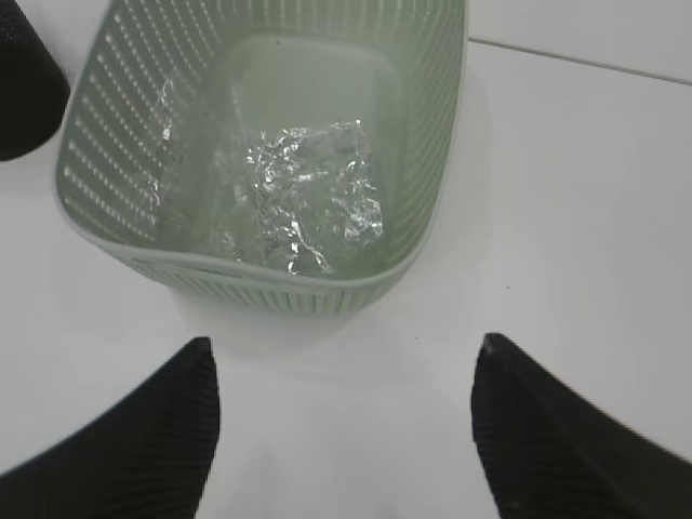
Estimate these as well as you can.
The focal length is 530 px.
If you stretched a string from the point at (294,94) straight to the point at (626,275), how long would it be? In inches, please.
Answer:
8.7
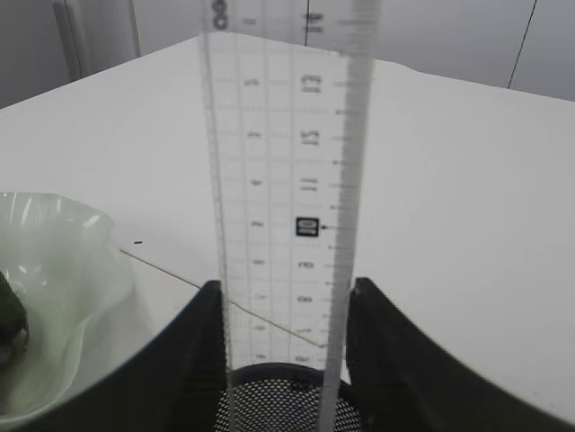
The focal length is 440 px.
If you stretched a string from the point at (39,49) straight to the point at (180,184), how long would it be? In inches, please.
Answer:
40.8
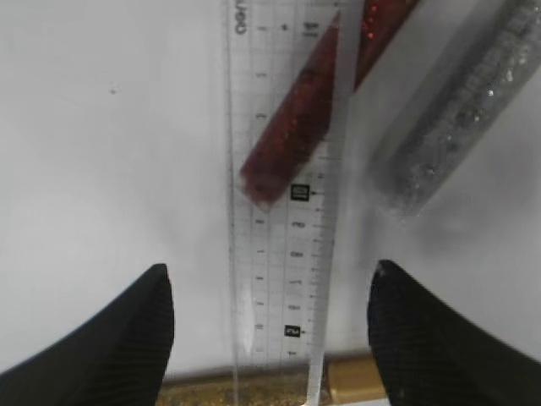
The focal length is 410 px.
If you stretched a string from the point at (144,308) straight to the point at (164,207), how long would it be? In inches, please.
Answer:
1.8
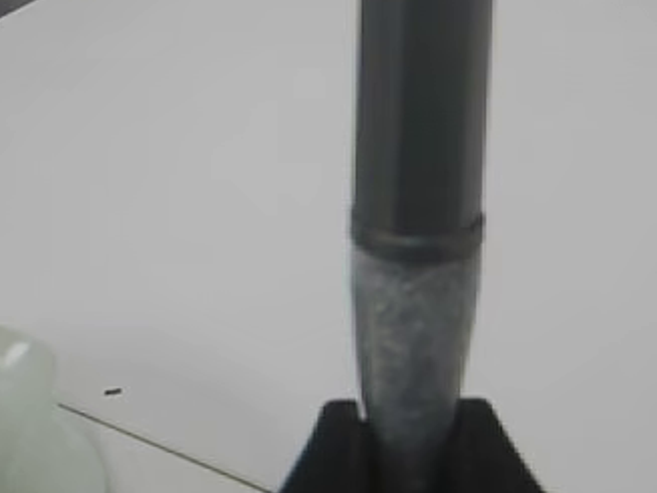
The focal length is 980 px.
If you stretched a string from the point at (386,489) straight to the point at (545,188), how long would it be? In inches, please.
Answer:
16.5
